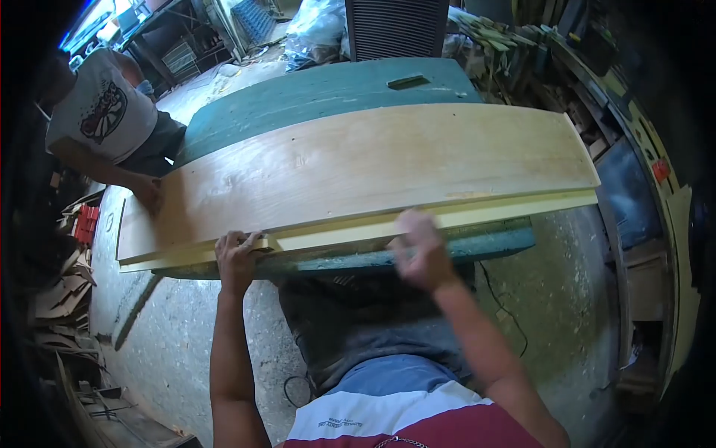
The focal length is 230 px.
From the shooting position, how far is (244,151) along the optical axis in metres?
0.56

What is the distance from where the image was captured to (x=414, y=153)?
1.661 ft

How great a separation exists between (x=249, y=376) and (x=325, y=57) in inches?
94.60

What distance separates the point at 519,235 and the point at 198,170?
939 mm

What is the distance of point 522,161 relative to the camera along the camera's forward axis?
46.4cm

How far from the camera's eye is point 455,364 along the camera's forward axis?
1.457 feet

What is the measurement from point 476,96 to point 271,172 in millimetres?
727

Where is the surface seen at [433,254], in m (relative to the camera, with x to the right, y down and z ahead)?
(0.134, 0.034, 0.386)

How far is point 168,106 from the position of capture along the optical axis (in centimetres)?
178.0

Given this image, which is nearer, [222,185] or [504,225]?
[504,225]

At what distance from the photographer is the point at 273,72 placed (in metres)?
1.81

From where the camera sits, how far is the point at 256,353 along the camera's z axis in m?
1.08

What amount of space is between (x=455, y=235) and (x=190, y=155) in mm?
969

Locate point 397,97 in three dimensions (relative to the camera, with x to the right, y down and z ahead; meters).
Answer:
(0.129, -0.446, 0.638)

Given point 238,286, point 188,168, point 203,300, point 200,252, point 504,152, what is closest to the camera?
point 238,286

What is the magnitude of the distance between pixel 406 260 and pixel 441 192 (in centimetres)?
18.8

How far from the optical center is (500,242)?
0.47 m

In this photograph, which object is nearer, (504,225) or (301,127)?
(504,225)

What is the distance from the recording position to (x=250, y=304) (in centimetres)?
116.6

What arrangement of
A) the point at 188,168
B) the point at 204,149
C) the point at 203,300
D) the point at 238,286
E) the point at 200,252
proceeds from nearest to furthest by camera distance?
the point at 238,286, the point at 200,252, the point at 188,168, the point at 204,149, the point at 203,300

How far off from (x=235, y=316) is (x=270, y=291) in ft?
2.77

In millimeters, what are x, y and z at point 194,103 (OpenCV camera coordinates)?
(-1707, -1371, 1629)

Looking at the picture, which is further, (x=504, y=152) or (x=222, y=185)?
(x=222, y=185)
